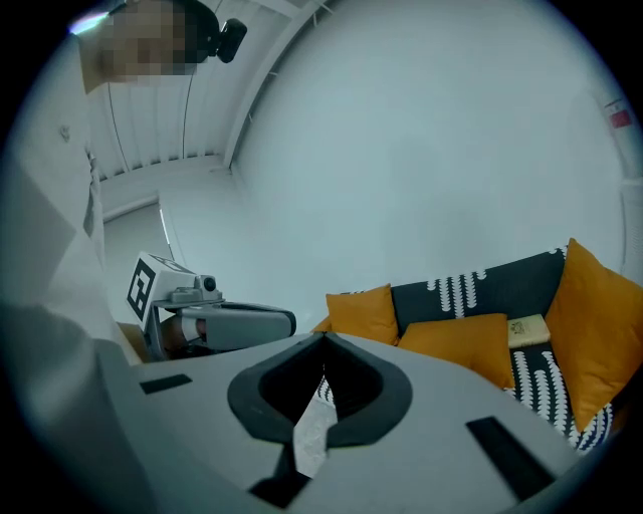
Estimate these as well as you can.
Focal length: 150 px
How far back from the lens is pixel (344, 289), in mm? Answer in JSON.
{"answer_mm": 1201}
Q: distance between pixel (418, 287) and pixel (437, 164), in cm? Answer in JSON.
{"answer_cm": 66.3}
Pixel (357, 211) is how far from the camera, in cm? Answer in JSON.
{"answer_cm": 93.3}
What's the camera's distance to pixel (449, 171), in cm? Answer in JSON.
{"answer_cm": 53.1}
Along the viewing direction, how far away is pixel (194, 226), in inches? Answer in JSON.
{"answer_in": 53.8}
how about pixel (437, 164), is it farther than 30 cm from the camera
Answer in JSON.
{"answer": true}
